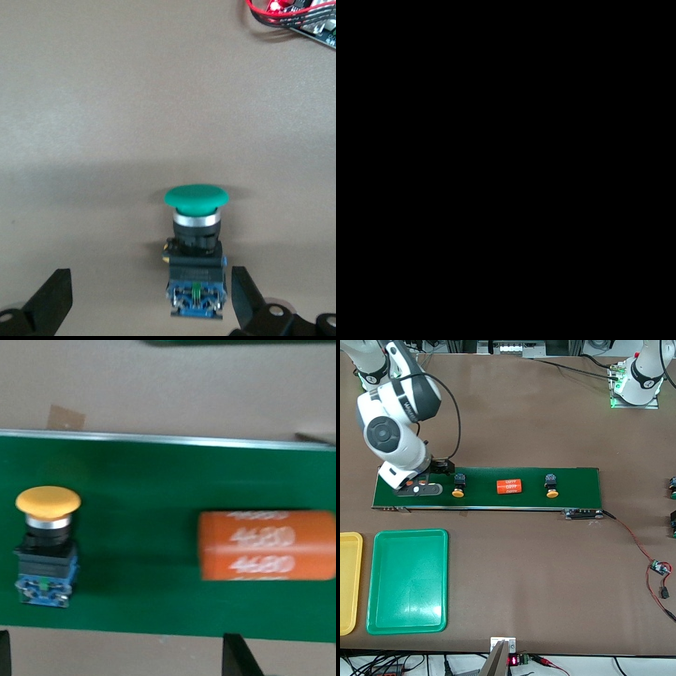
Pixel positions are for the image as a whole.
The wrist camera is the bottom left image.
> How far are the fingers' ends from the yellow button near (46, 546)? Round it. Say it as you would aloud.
Nine centimetres.
